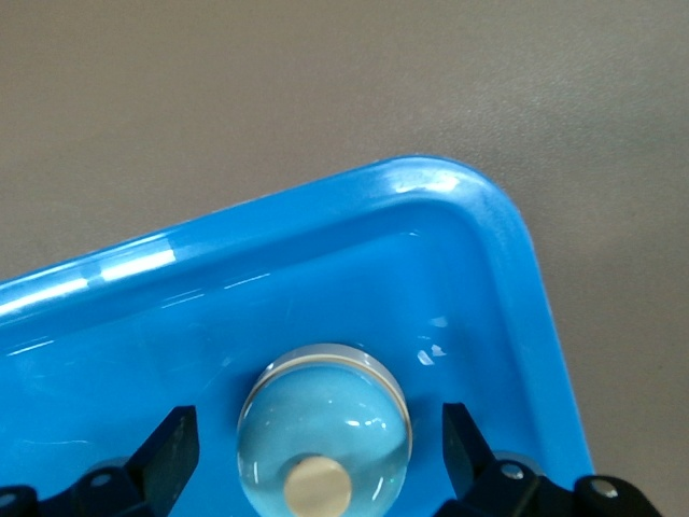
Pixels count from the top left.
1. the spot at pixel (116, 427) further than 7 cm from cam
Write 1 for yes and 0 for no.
1
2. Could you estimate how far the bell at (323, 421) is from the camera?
12.8 cm
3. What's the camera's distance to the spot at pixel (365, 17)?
15.2 cm
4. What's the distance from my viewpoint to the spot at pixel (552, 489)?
10.3 cm
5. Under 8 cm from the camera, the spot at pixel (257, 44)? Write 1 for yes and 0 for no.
0
